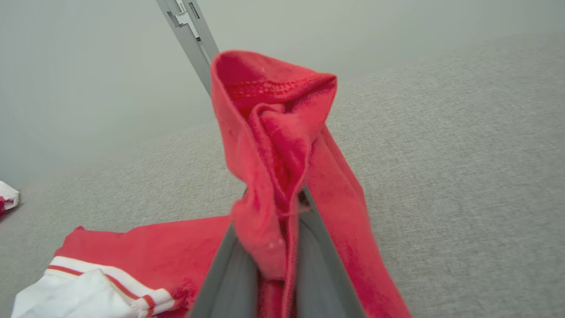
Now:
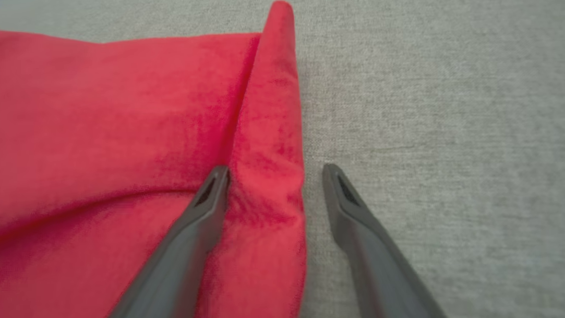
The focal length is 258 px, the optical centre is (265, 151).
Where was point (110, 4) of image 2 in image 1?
[122, 183]
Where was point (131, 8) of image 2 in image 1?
[136, 187]
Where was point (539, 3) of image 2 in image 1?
[376, 151]
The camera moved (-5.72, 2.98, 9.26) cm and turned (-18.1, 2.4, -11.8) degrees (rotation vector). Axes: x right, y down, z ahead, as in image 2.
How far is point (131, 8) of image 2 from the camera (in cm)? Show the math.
Same point in image 1: (136, 187)
Lens distortion: small
Without the rotation = (136, 187) rotated by (18.1, -2.4, 11.8) degrees = (123, 75)
Disparity in y = 75 - 8 = 67 px
Pixels from centre = 75 - 151 = -76 px
Depth = (focal length * move down - pixels from centre * move ahead) / disparity = (258 * 2.98 - (-76) * 9.26) / 67 = (768.84 - (-703.76)) / 67 = 1472.6 / 67 = 22.0 cm
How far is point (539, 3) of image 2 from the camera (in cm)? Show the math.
Same point in image 1: (376, 151)
Lens distortion: too large to triangulate
Depth by eye ~ 13.2 cm
